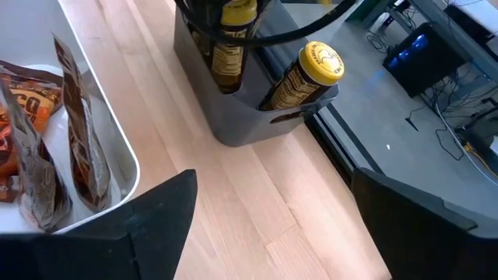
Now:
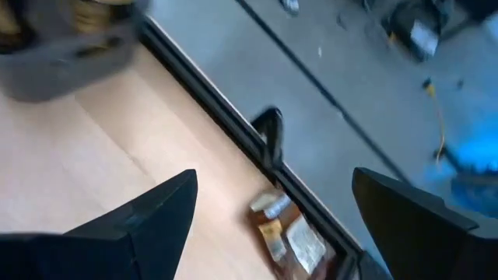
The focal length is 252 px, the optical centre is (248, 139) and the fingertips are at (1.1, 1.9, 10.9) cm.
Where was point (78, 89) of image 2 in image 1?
[256, 142]
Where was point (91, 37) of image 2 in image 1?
[292, 109]
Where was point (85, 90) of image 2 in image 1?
[258, 142]
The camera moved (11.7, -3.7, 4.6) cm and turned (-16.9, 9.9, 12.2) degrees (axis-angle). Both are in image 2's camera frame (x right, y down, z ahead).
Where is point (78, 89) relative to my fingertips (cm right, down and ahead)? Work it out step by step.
Same point in image 1: (256, 142)
Lens distortion: small
Corrected for the turn = (256, 142) rotated by (16.9, -9.9, -12.2) degrees = (204, 69)
Parallax in x = 204 - 78 = 126 px
Pixels from centre = 204 - 248 = -44 px
Depth = (focal length × move right - pixels from centre × move ahead) / parallax = (252 × 11.7 - (-44) × 4.6) / 126 = (2948.4 - (-202.4)) / 126 = 3150.8 / 126 = 25.0 cm
Right of the camera = (x - centre x) × depth / focal length = (78 - 248) × 25.0 / 252 = -16.9 cm
Down from the camera = (y - centre y) × depth / focal length = (89 - 139) × 25.0 / 252 = -5.0 cm
From the fingertips = (right, down, depth) - fingertips = (-16.9, -5.0, 25.0) - (1.1, 1.9, 10.9) = (-18.0, -6.9, 14.1) cm
Would closing now pinch that exact spot? no
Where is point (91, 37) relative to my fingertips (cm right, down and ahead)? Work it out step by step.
Same point in image 1: (292, 109)
Lens distortion: small
Corrected for the turn = (292, 109) rotated by (16.9, -9.9, -12.2) degrees = (234, 25)
Parallax in x = 234 - 91 = 143 px
Pixels from centre = 234 - 248 = -14 px
Depth = (focal length × move right - pixels from centre × move ahead) / parallax = (252 × 11.7 - (-14) × 4.6) / 143 = (2948.4 - (-64.4)) / 143 = 3012.8 / 143 = 21.1 cm
Right of the camera ≈ -13.4 cm
Down from the camera ≈ -8.6 cm
From the fingertips = (right, down, depth) - fingertips = (-13.4, -8.6, 21.1) - (1.1, 1.9, 10.9) = (-14.5, -10.5, 10.2) cm
Would closing now pinch that exact spot? no
